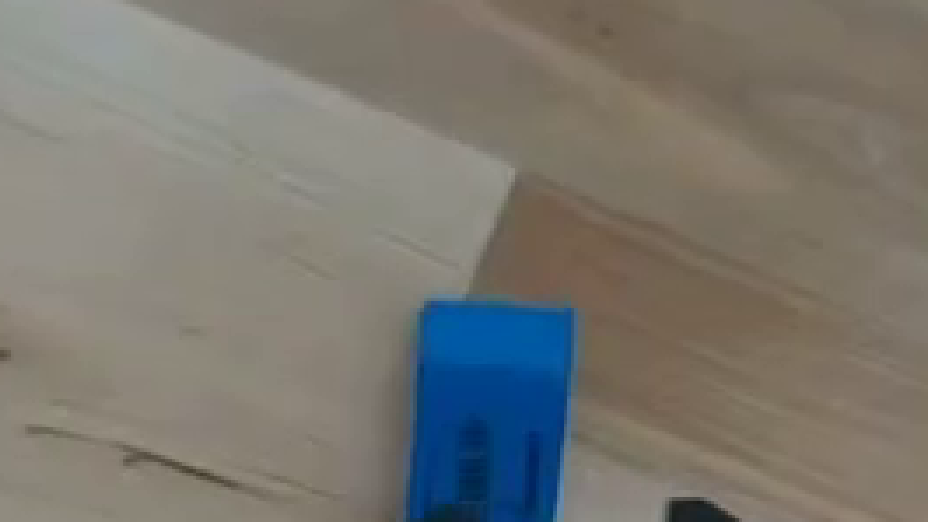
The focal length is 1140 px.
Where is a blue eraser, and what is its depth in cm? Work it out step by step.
Pixel: (495, 380)
Edges: (412, 475), (559, 486)
Size in the image = √((559 − 412)² + (486 − 475)²) = 147 px
Real size ≈ 2.0 cm
Depth = focal length × real size / size in the image = 1140 × 2.0 / 147 = 15.5 cm
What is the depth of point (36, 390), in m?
0.161
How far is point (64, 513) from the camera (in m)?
0.167
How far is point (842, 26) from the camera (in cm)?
14.3
